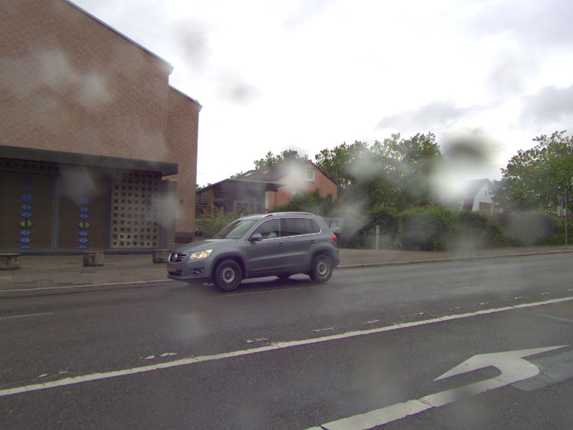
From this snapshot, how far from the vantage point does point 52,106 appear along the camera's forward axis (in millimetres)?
21144

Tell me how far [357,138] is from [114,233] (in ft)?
208

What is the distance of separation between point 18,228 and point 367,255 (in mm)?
13861

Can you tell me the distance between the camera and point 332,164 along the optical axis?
77906 millimetres

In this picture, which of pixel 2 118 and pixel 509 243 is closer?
pixel 2 118

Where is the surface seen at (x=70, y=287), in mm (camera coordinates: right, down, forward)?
(-4730, 1514, 9490)

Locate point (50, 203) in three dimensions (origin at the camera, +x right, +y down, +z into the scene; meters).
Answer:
(-9.85, -0.45, 18.04)

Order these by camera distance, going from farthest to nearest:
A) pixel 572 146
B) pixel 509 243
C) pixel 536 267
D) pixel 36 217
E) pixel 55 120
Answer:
pixel 572 146
pixel 509 243
pixel 55 120
pixel 36 217
pixel 536 267

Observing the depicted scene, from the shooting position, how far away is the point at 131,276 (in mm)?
11068

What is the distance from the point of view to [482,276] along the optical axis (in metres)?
11.1

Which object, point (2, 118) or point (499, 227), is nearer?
point (2, 118)

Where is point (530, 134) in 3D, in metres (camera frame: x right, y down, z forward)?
(29.08, -9.20, 54.76)

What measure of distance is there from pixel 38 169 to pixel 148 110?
7.78 m

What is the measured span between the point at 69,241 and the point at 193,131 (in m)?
12.1

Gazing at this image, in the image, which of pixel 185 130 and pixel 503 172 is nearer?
pixel 185 130

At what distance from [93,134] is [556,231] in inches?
1101

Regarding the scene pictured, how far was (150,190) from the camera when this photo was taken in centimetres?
2035

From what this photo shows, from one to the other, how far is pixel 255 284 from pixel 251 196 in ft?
69.7

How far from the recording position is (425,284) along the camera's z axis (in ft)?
31.4

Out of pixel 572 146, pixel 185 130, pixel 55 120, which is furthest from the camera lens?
pixel 572 146

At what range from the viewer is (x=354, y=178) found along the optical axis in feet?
163

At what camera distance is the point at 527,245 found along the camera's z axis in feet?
78.3

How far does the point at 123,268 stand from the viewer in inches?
481
